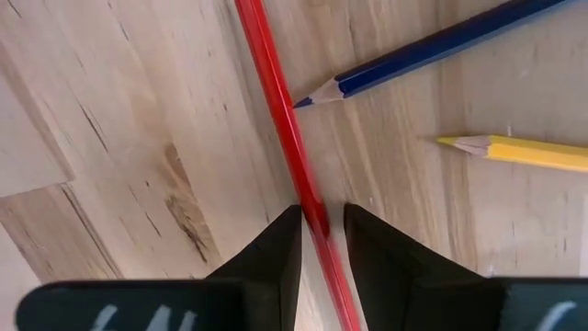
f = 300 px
left or right to line up w/ the dark pencil @ column 454, row 39?
Right
Work out how much the end effector should move sideways and vertically to point at the yellow pencil @ column 494, row 147. Give it in mm. No need to be exact. Don't use digits.
Right fifty-three millimetres; up twenty-eight millimetres
How big is the sideways gap from the hand to the red pencil @ column 287, row 119, and which way in mm? No need to be exact. Don't use digits.
Left fifteen millimetres
gripper cam: up or down to line up with the dark pencil @ column 454, row 39?
Up
Where is the red pencil @ column 287, row 119 vertically relative to where my hand is pointing, in the wrist camera image in mm? No need to be exact. Don't use digits.
Up thirty-five millimetres
